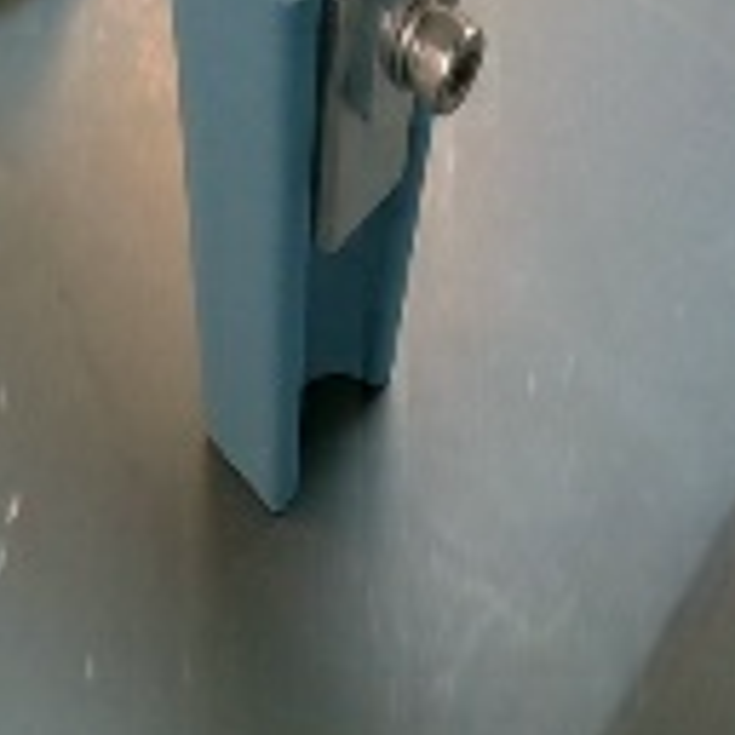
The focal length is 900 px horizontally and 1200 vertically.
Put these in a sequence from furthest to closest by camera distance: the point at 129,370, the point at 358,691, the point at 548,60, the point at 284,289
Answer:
the point at 548,60
the point at 129,370
the point at 358,691
the point at 284,289

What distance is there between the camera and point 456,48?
0.118 meters

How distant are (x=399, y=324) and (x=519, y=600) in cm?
4.8

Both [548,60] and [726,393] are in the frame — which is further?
[548,60]

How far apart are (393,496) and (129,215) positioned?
8.4 cm

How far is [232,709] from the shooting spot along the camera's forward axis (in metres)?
0.169

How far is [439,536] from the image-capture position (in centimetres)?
18.8

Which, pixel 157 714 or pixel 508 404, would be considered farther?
pixel 508 404

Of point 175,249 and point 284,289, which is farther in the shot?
point 175,249

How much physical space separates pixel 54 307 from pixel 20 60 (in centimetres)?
6.7

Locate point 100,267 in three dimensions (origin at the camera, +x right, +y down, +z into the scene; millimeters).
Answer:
(-64, -18, 209)

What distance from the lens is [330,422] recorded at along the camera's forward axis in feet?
0.647

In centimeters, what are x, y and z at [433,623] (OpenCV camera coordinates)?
(1.2, 3.7, 18.0)

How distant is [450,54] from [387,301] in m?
0.071

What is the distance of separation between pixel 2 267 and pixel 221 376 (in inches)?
2.70

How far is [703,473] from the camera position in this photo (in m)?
0.200

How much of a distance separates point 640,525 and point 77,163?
14.7 centimetres

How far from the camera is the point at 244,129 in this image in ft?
0.427

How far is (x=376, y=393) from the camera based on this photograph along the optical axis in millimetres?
201

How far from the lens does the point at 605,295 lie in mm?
218

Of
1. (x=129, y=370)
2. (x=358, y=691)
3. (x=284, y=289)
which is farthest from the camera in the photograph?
(x=129, y=370)

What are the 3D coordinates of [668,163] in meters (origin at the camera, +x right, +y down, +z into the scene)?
(0.076, -0.039, 0.238)

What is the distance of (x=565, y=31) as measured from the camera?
0.841 ft
